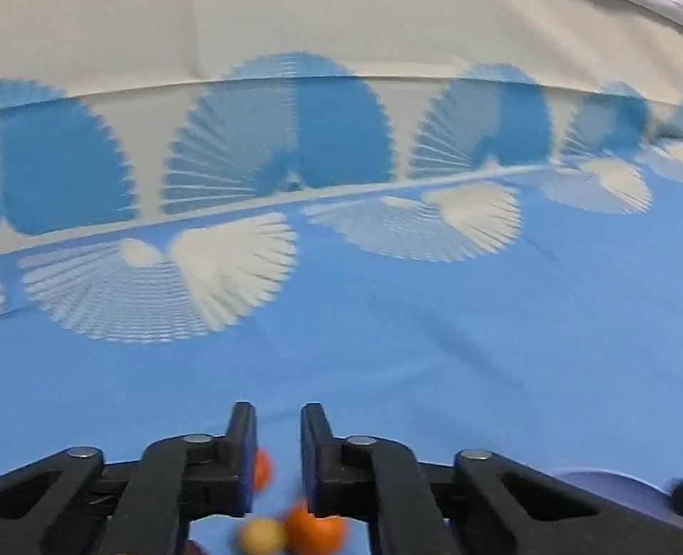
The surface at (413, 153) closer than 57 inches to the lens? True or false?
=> true
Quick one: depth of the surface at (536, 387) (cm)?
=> 39.7 centimeters
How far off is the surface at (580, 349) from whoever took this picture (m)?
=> 0.436 meters
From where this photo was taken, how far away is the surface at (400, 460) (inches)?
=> 3.9 inches
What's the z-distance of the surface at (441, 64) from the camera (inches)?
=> 24.1 inches
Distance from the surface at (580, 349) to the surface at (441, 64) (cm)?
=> 38.1 centimeters
